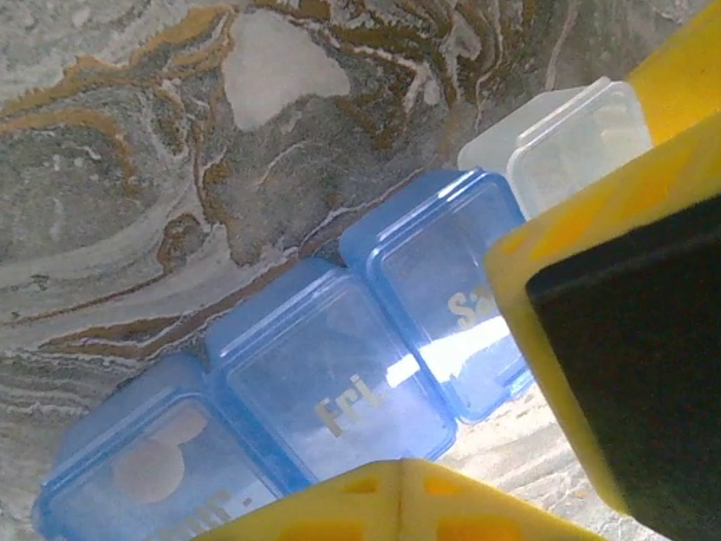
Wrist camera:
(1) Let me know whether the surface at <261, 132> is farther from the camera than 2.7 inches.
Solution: yes
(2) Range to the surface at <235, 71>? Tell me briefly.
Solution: Roughly 3.7 inches.
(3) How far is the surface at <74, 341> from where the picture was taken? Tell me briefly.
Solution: 3.7 inches or so.
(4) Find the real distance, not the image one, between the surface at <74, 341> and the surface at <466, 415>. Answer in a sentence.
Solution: It comes to 2.7 inches.
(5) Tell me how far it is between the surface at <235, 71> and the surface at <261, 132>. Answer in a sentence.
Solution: I'd say 0.4 inches.
